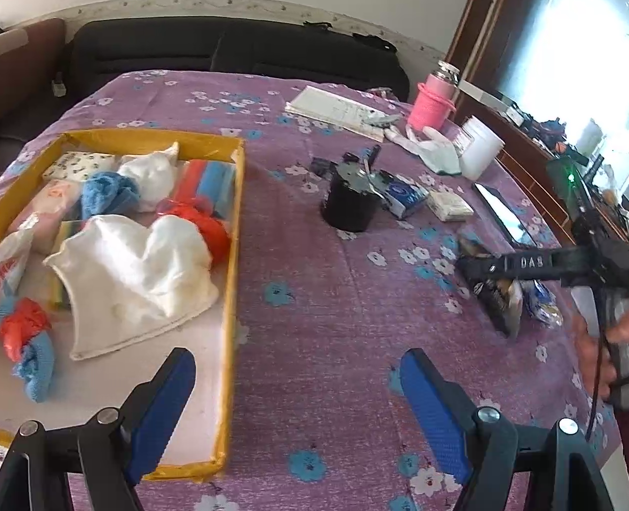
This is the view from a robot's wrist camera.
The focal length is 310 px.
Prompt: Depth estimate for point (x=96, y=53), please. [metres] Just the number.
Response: 0.991

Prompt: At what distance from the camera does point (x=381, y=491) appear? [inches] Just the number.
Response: 5.8

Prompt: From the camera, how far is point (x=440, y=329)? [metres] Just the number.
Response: 0.258

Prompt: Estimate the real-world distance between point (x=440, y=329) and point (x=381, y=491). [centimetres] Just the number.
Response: 15.4

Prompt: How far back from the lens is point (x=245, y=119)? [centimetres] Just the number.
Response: 45.3

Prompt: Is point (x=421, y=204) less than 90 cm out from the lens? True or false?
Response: true

